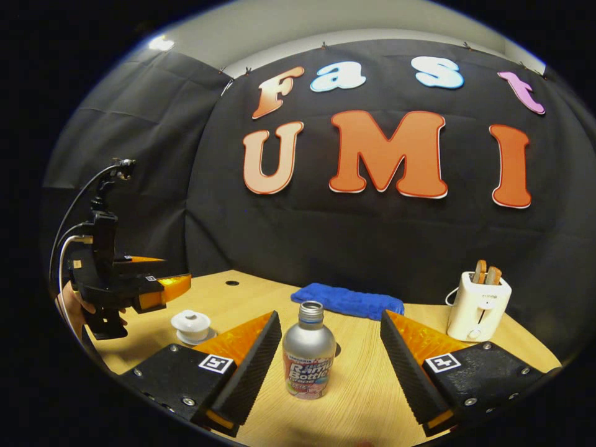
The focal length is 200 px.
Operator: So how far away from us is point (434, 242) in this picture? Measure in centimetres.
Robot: 42.1
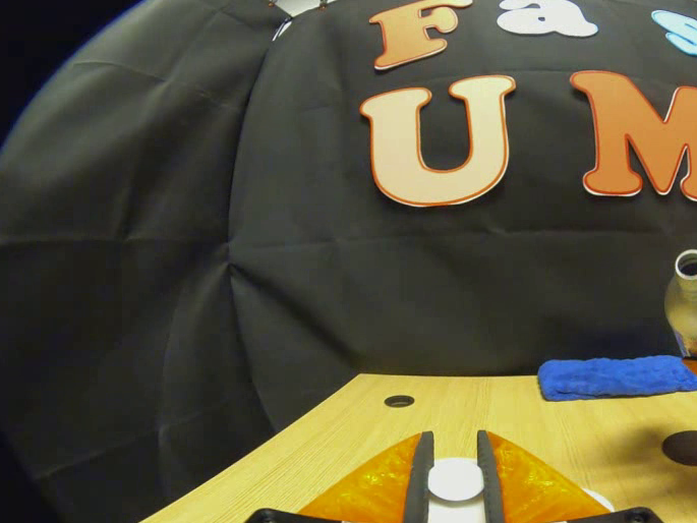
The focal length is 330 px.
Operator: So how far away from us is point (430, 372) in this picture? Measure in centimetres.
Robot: 62.6
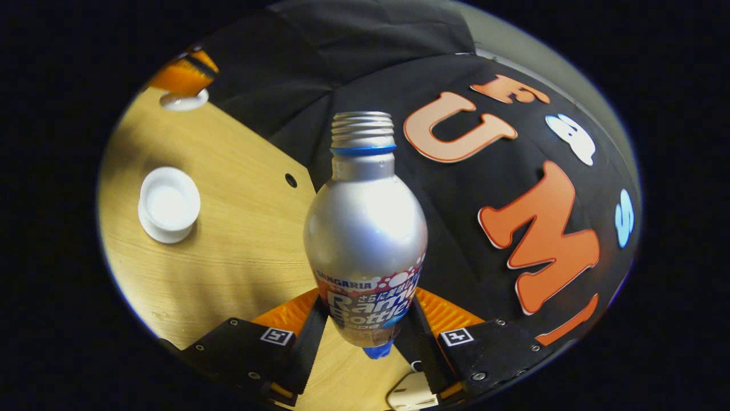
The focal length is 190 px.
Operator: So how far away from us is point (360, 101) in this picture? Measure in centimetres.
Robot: 54.2
